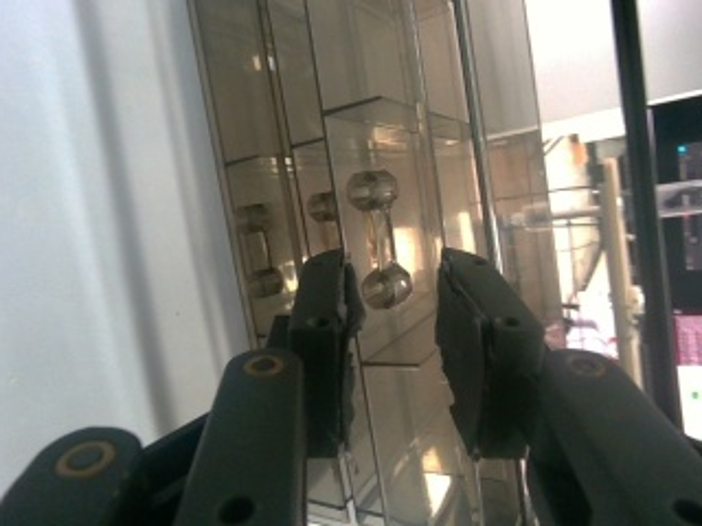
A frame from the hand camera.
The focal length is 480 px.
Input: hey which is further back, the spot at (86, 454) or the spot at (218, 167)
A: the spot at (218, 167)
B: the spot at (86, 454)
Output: A
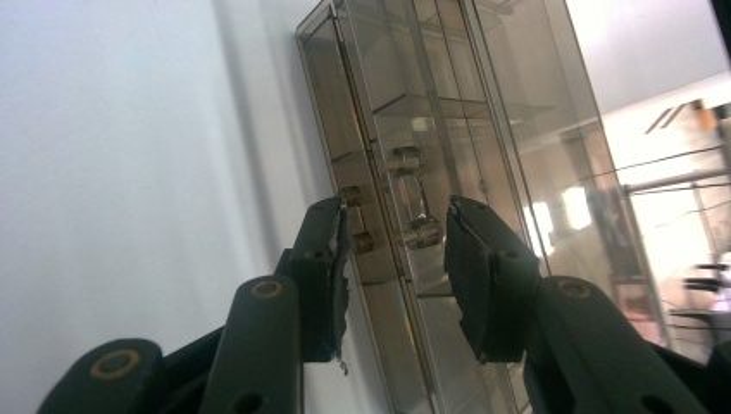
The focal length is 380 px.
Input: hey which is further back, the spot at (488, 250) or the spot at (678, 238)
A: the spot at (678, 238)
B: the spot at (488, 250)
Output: A
